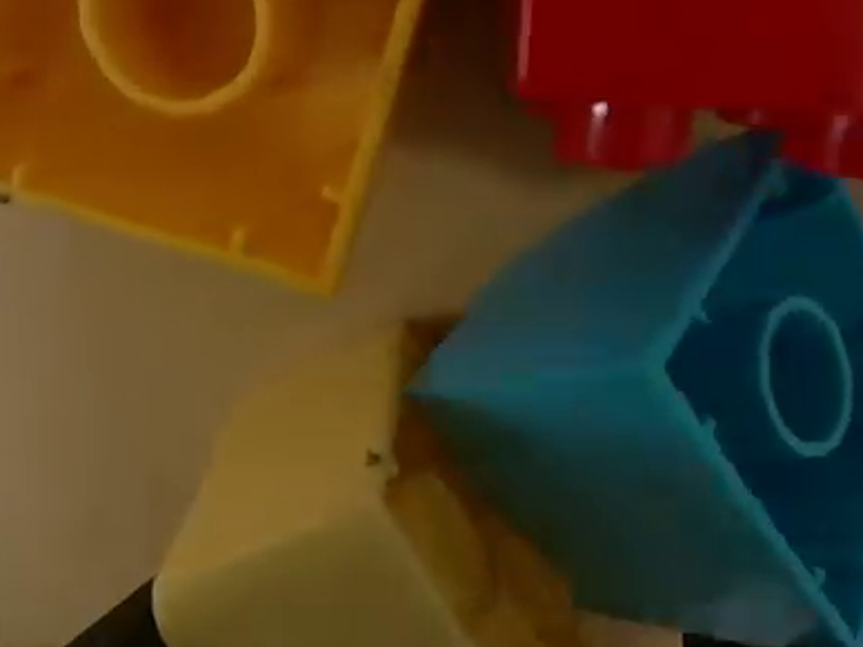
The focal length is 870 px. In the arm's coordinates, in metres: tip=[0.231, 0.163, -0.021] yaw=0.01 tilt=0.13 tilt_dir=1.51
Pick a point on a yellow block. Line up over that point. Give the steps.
Yellow block: at (388, 639)
Where the gripper would land: (452, 607)
Gap right in the image ≈ -0.005 m
Gap up in the image ≈ 0.019 m (measured parallel to the ground, though from here the point appears below the landing spot)
Image right, in the arm's axes = (cos(yaw), sin(yaw)) = (cos(0.01), sin(0.01)) = (1.000, 0.010)
Image up, in the arm's axes = (-sin(yaw), cos(yaw)) = (-0.010, 1.000)
Move = gap right · image right + gap up · image up = -0.005 · (1.000, 0.010) + 0.019 · (-0.010, 1.000) = (-0.005, 0.019) m
Target = tip + move = (0.231, 0.163) + (-0.005, 0.019) = (0.226, 0.182) m
Distance to move = √((-0.005)² + 0.019²) = 0.01965 m
Lined up before moving (within 0.02 m)? 0.01965 < 0.02, so yes
